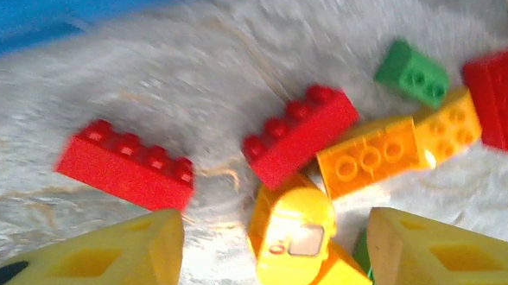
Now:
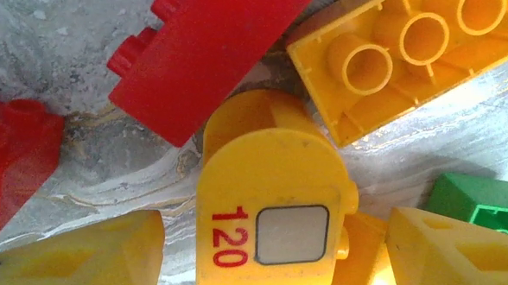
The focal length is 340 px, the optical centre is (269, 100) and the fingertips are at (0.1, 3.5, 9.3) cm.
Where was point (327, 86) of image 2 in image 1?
[329, 173]
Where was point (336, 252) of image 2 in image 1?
[323, 254]
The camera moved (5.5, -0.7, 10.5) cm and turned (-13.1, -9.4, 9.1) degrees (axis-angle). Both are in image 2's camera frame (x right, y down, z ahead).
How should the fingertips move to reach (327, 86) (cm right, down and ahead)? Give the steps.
Match in image 1: (329, 173)
Lens distortion: small
Corrected for the turn = (329, 173) rotated by (13.1, 9.4, -9.1) degrees = (392, 81)
Disparity in x = 392 - 327 = 65 px
Pixels from centre = 392 - 269 = 123 px
Depth = (focal length * move right - pixels from centre * move ahead) / disparity = (340 * 5.5 - 123 * 10.5) / 65 = (1870 - 1291.5) / 65 = 578.5 / 65 = 8.9 cm
Right of the camera = (x - centre x) * depth / focal length = (327 - 269) * 8.9 / 340 = 1.5 cm
Down from the camera = (y - centre y) * depth / focal length = (86 - 100) * 8.9 / 340 = -0.4 cm
From the fingertips = (right, down, depth) - fingertips = (1.5, -0.4, 8.9) - (0.1, 3.5, 9.3) = (1.4, -3.9, -0.4) cm
Would the fingertips close on that exact spot? no
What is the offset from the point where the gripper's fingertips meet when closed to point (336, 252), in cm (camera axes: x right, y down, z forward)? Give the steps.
Match in image 1: (323, 254)
Lens distortion: small
Corrected for the turn = (323, 254) rotated by (13.1, 9.4, -9.1) degrees = (394, 158)
Disparity in y = 158 - 252 = -94 px
Pixels from centre = 158 - 100 = 58 px
Depth = (focal length * move down - pixels from centre * move ahead) / disparity = (340 * (-0.7) - 58 * 10.5) / (-94) = (-238 - 609) / (-94) = -847 / (-94) = 9.0 cm
Right of the camera = (x - centre x) * depth / focal length = (336 - 269) * 9.0 / 340 = 1.8 cm
Down from the camera = (y - centre y) * depth / focal length = (252 - 100) * 9.0 / 340 = 4.0 cm
From the fingertips = (right, down, depth) - fingertips = (1.8, 4.0, 9.0) - (0.1, 3.5, 9.3) = (1.7, 0.5, -0.3) cm
Would the fingertips close on that exact spot? yes
